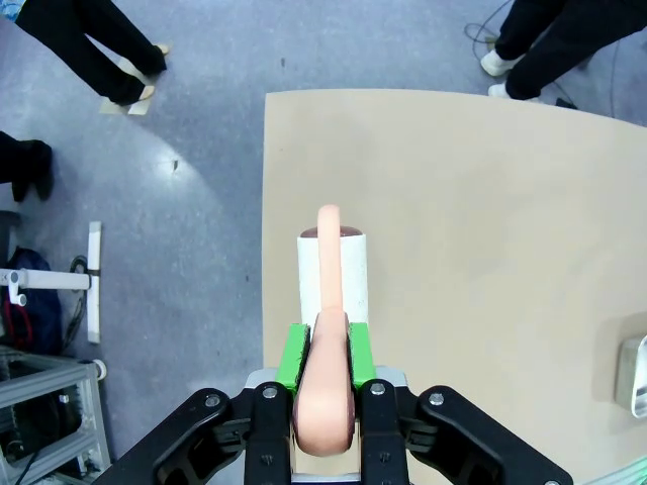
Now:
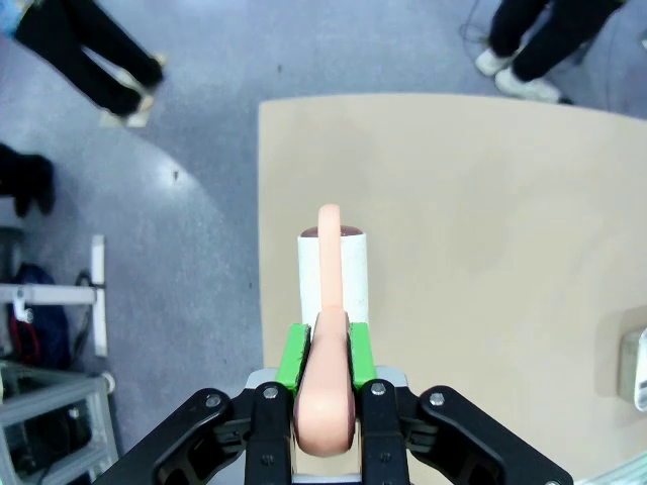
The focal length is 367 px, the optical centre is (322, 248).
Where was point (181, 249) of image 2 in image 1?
[178, 238]
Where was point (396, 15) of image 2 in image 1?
[402, 13]
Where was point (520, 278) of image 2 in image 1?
[517, 280]
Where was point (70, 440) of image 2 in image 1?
[59, 425]
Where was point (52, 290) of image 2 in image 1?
[46, 274]
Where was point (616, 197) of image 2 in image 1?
[615, 204]
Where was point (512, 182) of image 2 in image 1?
[512, 184]
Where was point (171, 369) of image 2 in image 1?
[164, 359]
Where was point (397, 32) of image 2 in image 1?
[403, 30]
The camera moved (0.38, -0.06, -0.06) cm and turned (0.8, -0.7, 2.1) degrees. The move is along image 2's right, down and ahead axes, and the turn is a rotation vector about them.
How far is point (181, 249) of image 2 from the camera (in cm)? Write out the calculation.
Match in image 1: (178, 238)
Lens distortion: too large to triangulate
Depth ≈ 136.2 cm
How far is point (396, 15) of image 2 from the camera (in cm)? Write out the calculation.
Match in image 1: (402, 13)
Lens distortion: too large to triangulate
Depth ≈ 141.0 cm
